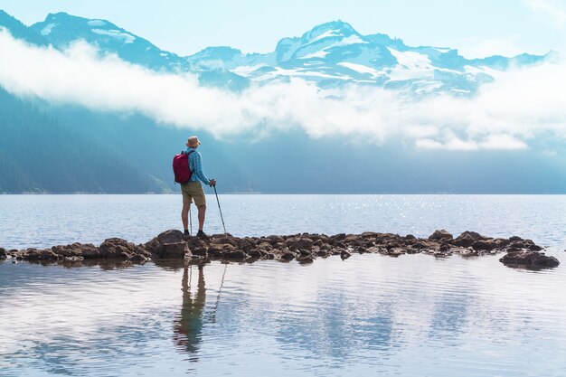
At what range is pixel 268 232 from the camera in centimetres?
6506

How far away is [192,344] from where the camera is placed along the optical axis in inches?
469

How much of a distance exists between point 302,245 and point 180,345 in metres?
20.2

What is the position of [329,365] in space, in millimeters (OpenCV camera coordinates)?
(647, 2462, 10773)

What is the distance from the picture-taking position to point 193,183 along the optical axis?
2828 centimetres

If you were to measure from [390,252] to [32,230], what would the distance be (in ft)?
128

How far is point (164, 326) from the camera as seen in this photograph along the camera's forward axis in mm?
13305

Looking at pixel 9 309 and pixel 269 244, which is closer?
pixel 9 309

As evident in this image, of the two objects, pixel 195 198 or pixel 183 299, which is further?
pixel 195 198

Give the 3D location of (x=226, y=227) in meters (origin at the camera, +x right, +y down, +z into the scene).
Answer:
(-5.47, 3.76, 75.06)

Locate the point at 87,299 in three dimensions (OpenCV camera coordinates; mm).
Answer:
(-4075, 2315, 16141)

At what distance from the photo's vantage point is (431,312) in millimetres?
15320

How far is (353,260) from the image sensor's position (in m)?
27.7

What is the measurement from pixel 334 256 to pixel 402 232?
41.5 m

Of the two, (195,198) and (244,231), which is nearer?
(195,198)

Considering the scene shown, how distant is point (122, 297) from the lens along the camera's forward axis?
16.5 meters

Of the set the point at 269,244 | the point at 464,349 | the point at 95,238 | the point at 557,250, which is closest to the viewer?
the point at 464,349

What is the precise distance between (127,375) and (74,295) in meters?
7.13

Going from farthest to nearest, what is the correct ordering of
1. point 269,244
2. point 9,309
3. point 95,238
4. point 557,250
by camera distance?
point 95,238 → point 557,250 → point 269,244 → point 9,309

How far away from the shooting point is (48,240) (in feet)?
164

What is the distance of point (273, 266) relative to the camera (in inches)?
975

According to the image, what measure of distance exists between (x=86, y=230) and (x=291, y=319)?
5486 cm

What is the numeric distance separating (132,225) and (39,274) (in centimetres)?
5586
